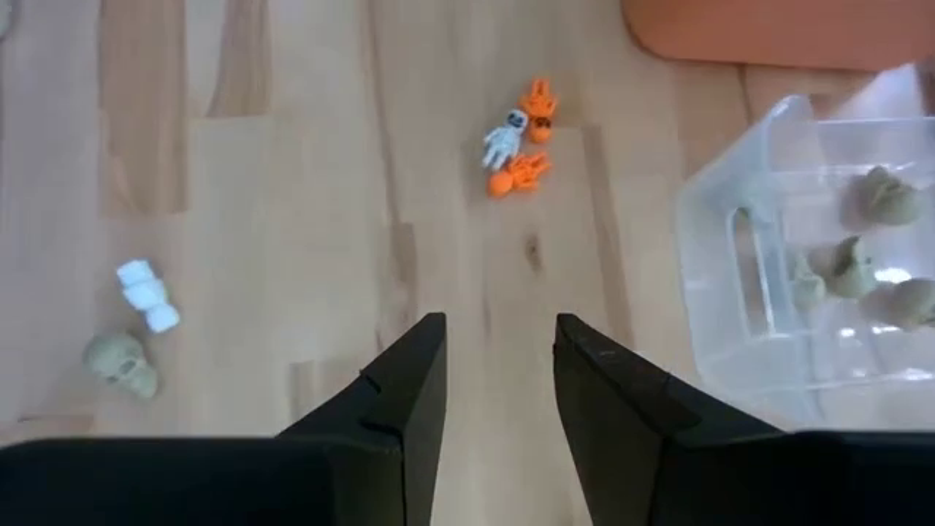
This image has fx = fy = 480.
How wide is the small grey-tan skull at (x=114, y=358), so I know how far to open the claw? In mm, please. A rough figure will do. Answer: About 21mm
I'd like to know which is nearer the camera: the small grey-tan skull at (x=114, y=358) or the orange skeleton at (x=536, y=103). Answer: The small grey-tan skull
